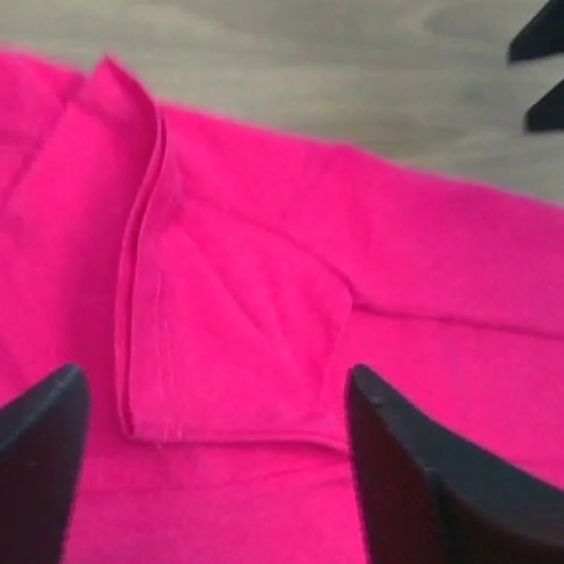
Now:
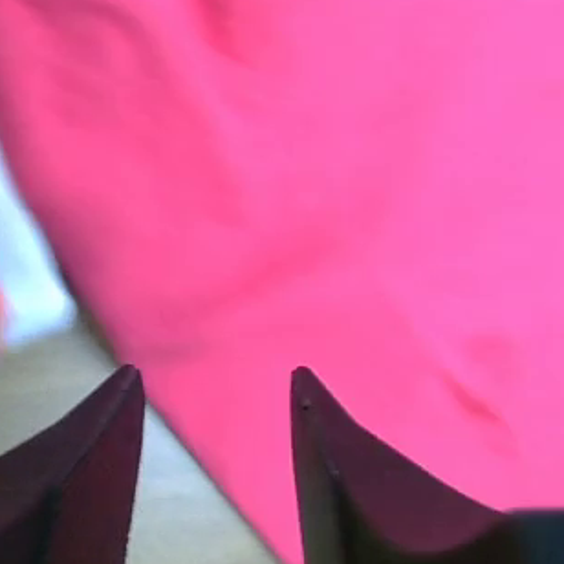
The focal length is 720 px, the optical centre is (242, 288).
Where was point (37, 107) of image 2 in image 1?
out of view
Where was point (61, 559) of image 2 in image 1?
on the gripper
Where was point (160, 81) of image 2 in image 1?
out of view
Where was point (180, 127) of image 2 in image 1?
out of view
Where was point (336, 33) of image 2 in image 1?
out of view
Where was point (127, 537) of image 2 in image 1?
on the gripper
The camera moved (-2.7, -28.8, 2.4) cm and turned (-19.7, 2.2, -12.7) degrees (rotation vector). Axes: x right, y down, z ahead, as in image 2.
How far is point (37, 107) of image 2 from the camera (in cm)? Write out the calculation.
In image 1: out of view, so can't triangulate
Depth ≈ 19.7 cm
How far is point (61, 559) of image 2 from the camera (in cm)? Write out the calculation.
In image 1: it moves with the camera, so can't triangulate
Depth ≈ 7.3 cm
